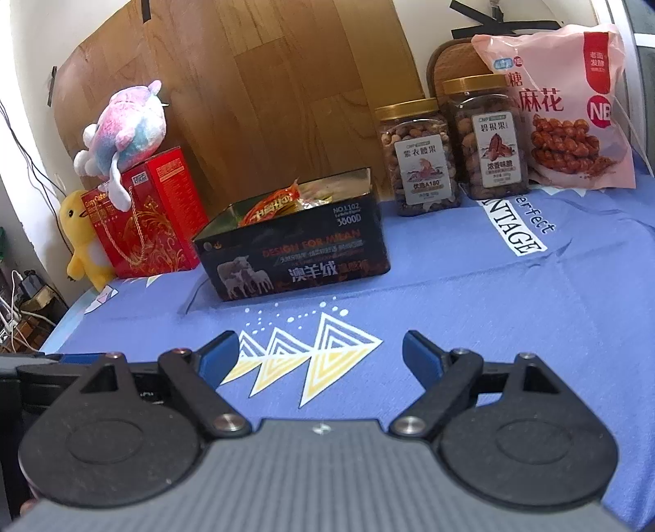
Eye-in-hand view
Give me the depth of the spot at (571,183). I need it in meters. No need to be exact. 0.29 m
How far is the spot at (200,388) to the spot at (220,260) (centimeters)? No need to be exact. 24 cm
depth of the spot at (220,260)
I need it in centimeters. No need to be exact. 29 cm
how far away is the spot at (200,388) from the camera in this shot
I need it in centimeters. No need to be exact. 7 cm
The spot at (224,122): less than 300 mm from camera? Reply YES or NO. NO
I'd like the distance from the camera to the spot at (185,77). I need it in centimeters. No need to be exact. 37 cm
